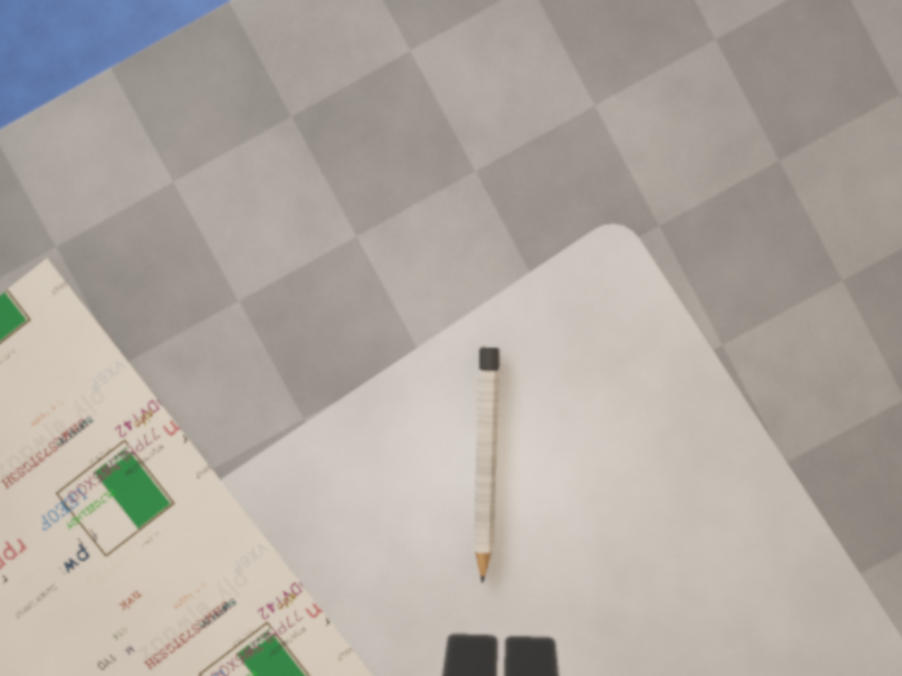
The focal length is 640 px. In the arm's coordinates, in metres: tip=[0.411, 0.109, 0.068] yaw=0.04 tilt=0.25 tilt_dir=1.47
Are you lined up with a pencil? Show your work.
Pencil: pixel (485, 456)
Spot straight below the gripper: (491, 478)
Error right in the image ≈ -0.003 m
Error up in the image ≈ 0.009 m
Image right, in the arm's axes = (cos(yaw), sin(yaw)) = (cos(0.04), sin(0.04)) = (0.999, 0.040)
Image up, in the arm's axes = (-sin(yaw), cos(yaw)) = (-0.040, 0.999)
Move = error right × image right + error up × image up = -0.003 × (0.999, 0.040) + 0.009 × (-0.040, 0.999) = (-0.003, 0.009) m
New position = tip + move = (0.411, 0.109) + (-0.003, 0.009) = (0.408, 0.118) m
Length of the move = √((-0.003)² + 0.009²) = 0.009 m
Lined up (within 0.02 m)? 0.009 < 0.02, so yes
